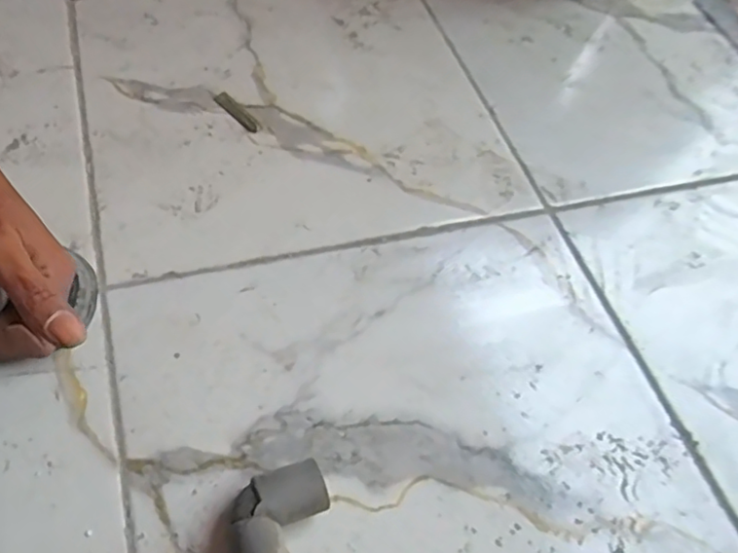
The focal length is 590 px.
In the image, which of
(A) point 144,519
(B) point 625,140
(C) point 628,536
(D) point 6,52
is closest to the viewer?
(A) point 144,519

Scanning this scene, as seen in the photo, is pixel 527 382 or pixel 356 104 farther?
pixel 356 104

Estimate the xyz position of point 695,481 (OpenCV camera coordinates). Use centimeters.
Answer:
(22.1, 14.1, 50.0)

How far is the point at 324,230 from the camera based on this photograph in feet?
1.699

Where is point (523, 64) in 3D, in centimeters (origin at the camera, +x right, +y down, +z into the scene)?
(16.2, -23.6, 68.5)

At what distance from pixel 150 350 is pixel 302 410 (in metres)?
0.122

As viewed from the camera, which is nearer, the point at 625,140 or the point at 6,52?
the point at 6,52

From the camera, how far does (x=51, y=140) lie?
491 millimetres

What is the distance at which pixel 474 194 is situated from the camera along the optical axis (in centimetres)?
57.8

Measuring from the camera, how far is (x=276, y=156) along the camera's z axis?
0.543 metres

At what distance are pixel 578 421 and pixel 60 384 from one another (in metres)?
0.382

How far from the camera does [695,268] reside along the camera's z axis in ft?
1.927

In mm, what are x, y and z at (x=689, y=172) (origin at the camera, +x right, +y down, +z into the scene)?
(297, -105, 646)

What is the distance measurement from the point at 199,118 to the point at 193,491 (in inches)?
13.09

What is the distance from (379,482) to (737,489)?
25.6 centimetres

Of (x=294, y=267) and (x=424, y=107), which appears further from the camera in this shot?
(x=424, y=107)

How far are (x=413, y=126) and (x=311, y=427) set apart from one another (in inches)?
12.27

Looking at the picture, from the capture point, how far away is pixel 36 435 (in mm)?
385

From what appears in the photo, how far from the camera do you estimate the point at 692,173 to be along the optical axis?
2.119 ft

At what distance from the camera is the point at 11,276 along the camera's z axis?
24.5 centimetres

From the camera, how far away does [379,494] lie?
43.3cm

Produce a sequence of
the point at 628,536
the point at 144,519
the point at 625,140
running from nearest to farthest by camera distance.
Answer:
the point at 144,519, the point at 628,536, the point at 625,140

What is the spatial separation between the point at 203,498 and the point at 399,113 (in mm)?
398
